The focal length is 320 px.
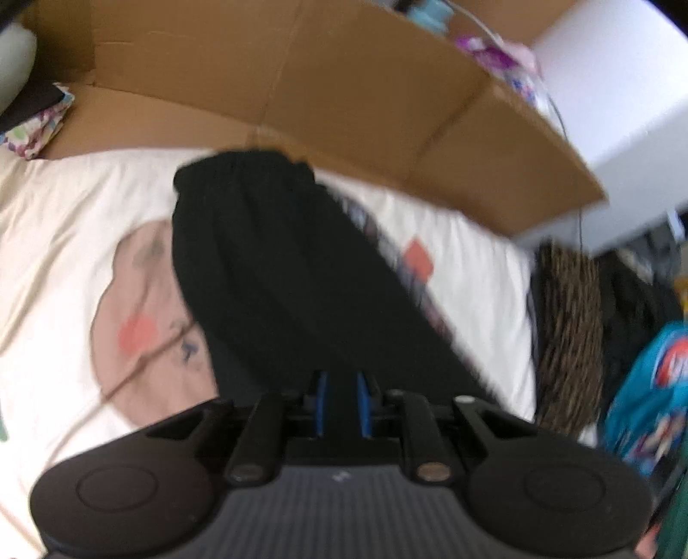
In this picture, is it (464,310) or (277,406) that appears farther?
(464,310)

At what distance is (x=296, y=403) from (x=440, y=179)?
38.4 cm

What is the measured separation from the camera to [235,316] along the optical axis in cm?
25.1

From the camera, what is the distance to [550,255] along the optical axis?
39.4 cm

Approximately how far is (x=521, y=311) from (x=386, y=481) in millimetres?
418

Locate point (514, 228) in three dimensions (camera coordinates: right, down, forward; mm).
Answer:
(267, -94, 442)

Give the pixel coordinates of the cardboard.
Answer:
(301, 78)

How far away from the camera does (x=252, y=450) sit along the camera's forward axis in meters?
0.066

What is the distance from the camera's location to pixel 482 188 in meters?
0.388

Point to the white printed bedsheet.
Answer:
(55, 223)

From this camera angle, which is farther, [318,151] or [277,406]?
[318,151]

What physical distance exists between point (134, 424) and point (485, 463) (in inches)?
9.90

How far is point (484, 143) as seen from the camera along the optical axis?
12.75 inches

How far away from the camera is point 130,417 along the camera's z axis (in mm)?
196

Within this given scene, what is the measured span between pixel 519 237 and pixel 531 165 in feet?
0.537

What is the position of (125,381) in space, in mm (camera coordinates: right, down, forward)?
(-176, 74, 204)

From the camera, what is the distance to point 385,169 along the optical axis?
41.1 cm

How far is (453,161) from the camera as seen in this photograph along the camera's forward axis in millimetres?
368

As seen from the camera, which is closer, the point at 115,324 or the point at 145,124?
the point at 115,324
